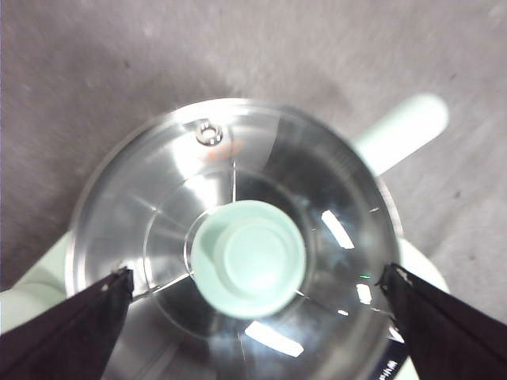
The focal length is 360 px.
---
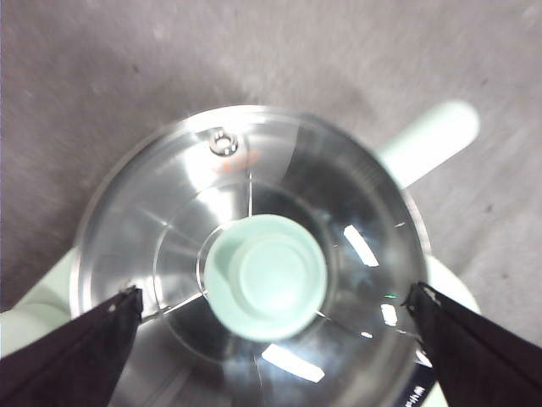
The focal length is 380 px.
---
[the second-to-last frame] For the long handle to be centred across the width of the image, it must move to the left.
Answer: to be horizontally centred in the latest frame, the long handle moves left.
